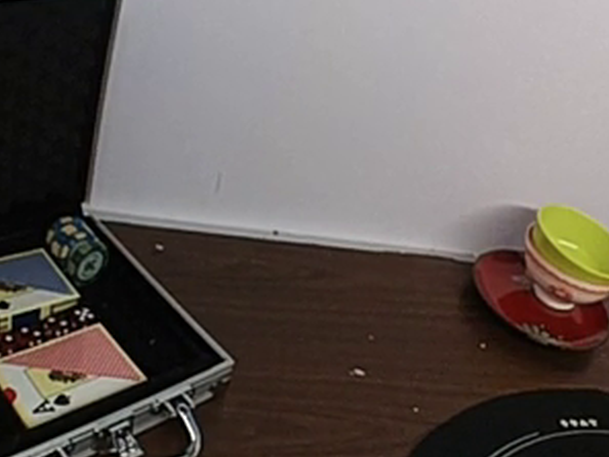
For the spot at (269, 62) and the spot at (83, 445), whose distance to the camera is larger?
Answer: the spot at (269, 62)
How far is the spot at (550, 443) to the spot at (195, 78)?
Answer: 43.8cm
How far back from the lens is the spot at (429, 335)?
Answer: 60.8cm
